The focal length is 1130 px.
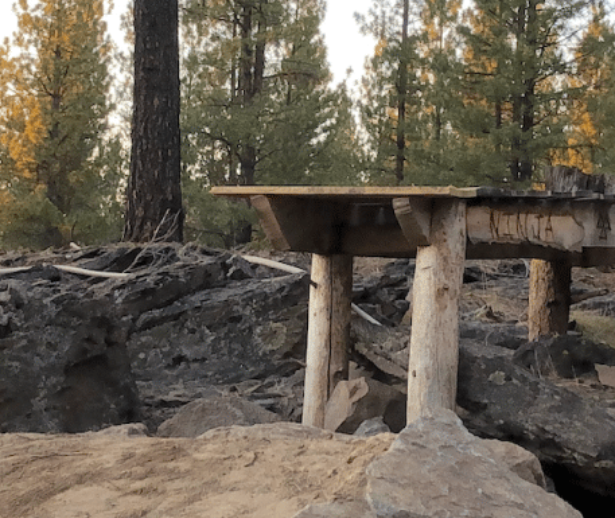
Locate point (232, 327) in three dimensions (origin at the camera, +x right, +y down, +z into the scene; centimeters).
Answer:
(-40, 37, 627)

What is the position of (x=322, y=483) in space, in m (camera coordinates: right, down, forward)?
(0.04, 0.63, 3.22)

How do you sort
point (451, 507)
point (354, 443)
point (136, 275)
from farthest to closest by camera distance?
point (136, 275) → point (354, 443) → point (451, 507)

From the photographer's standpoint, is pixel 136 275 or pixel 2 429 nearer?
pixel 2 429

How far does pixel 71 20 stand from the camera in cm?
2383

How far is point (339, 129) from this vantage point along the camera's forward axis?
2393 centimetres

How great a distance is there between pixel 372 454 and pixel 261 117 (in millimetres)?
19419

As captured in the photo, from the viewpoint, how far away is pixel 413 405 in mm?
4578

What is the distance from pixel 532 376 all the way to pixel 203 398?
1.53 metres

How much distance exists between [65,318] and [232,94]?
18.5 metres

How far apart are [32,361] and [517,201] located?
218cm

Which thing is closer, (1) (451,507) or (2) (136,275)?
(1) (451,507)

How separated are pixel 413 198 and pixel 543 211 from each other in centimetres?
81

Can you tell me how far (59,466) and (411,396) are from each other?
1.51m

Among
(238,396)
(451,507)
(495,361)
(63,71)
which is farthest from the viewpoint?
(63,71)

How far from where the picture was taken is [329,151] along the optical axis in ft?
75.9

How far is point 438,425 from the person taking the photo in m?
3.38

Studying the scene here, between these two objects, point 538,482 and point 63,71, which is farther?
point 63,71

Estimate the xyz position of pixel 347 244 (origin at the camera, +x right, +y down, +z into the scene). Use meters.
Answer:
(0.19, -0.07, 5.42)

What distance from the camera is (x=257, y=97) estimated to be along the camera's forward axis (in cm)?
2266

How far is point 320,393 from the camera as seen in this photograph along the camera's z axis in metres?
5.27

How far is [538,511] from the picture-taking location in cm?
302

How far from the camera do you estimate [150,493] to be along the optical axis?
3380 millimetres
